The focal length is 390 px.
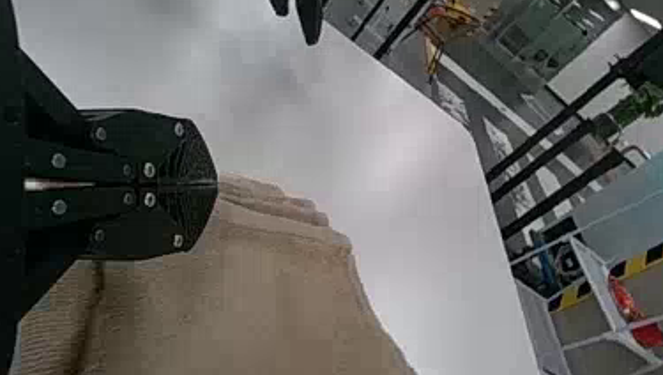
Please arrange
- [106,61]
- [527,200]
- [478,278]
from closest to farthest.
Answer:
[106,61] → [478,278] → [527,200]

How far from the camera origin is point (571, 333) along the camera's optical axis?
1.980 metres

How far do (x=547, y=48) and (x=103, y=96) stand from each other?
7.086 meters

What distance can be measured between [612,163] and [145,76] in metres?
2.104

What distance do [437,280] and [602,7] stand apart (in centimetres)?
704.3

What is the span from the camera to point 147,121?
15.6 cm

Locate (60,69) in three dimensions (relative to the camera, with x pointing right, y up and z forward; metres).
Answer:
(-0.202, 0.088, 0.290)

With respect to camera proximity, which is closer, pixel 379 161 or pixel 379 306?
pixel 379 306

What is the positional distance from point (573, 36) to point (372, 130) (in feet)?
22.605

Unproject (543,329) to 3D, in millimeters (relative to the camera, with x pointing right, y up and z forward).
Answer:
(1099, -738, 1946)

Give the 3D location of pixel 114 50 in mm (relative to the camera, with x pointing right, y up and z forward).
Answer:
(-189, 119, 336)

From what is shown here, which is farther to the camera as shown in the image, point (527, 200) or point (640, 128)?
point (640, 128)

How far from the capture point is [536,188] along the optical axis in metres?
3.772

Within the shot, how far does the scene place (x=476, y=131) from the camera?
3845 millimetres

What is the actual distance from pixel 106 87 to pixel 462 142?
1.957ft

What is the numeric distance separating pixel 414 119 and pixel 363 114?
14.4 centimetres

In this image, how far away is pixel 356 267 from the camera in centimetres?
34.1

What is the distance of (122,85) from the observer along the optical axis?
0.317 metres

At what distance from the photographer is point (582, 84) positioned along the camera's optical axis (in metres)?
6.177

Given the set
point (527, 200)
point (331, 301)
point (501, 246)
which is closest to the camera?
point (331, 301)

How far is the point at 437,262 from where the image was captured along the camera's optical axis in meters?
0.421

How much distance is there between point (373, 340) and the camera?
280 millimetres

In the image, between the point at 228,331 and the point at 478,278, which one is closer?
the point at 228,331
